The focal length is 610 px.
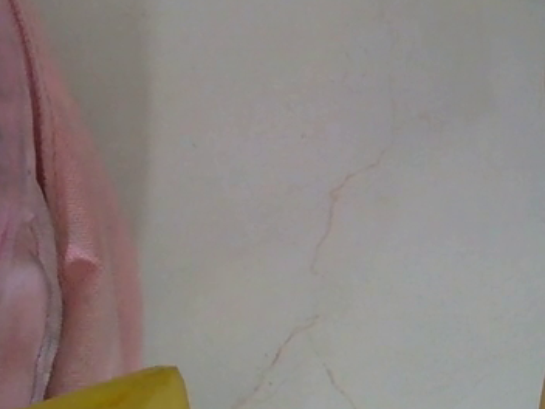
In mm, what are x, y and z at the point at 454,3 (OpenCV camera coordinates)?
(78, -86, 251)

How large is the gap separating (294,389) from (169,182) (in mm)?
79

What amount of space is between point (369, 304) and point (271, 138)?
0.224 feet

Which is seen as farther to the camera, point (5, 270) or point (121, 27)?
point (121, 27)

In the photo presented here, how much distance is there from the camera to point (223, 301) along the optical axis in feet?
0.667

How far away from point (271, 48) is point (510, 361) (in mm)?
149

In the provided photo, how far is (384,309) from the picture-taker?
0.711ft

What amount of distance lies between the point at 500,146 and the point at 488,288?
60mm

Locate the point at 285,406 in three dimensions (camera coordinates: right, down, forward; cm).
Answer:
(0.5, 6.5, 20.2)

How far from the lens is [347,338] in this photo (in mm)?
211

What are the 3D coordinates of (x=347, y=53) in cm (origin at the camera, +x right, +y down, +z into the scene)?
(2.9, -5.9, 23.2)

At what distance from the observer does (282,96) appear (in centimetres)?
22.2

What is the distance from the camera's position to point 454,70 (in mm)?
244

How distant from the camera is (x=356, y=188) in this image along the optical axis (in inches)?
8.76

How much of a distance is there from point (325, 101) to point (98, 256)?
113mm

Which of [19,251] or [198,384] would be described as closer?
[19,251]

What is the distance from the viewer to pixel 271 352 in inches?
8.03

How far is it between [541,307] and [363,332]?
78mm

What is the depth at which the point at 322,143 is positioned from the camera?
0.222 metres

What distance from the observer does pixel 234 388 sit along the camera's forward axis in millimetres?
199

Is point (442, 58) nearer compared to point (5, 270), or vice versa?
point (5, 270)
